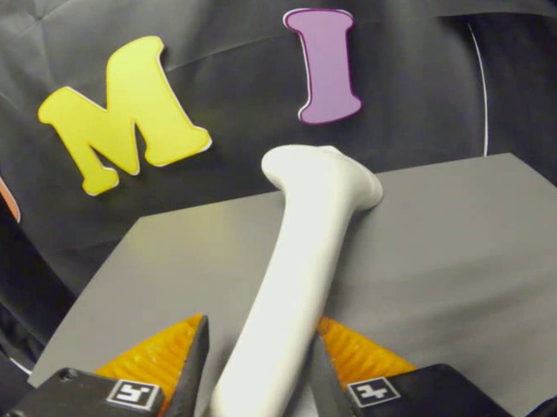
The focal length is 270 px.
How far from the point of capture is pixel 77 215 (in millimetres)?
588

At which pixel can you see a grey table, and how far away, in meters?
[466, 266], 0.128 meters

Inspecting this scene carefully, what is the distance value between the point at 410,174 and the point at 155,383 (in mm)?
258

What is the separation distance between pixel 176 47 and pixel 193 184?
340 mm

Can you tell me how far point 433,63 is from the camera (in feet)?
1.239

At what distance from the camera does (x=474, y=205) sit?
0.557ft

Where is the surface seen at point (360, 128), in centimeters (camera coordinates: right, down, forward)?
(16.6, -18.3, 49.9)

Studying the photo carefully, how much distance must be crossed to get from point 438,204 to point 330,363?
6.34 inches

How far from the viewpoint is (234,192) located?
584mm

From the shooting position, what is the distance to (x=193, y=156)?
528mm

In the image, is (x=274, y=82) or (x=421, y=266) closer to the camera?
(x=421, y=266)

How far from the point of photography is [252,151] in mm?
527

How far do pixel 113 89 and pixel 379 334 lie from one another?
60.6 cm

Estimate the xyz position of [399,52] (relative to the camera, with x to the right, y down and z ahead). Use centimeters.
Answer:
(23.8, -33.7, 38.3)

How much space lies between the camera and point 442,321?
0.105 m

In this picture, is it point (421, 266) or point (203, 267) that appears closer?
point (421, 266)

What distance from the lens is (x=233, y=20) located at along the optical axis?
14.26 inches

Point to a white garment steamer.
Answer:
[298,242]

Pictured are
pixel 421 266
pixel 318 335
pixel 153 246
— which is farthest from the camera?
pixel 153 246
